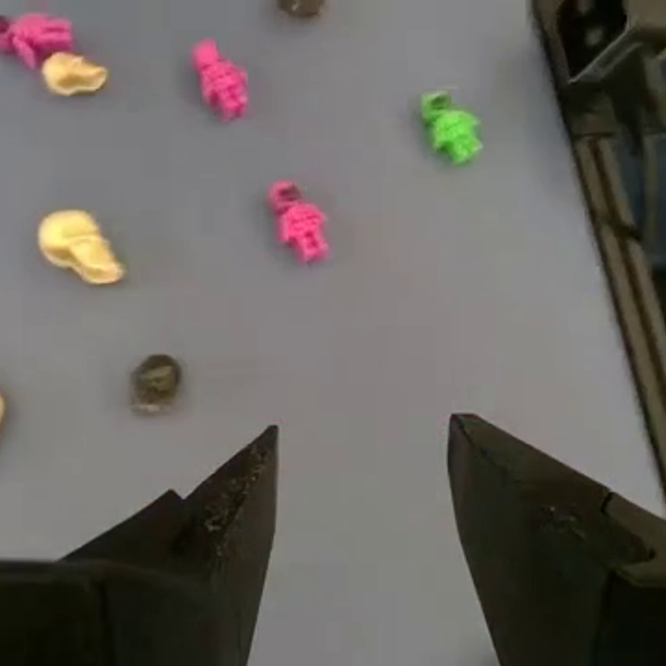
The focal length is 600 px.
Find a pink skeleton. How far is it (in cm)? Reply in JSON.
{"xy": [32, 36], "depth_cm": 24.8}
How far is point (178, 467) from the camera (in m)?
0.221
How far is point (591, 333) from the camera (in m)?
0.265
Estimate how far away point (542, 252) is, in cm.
27.2
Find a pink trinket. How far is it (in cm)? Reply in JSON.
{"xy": [221, 74], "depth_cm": 25.7}
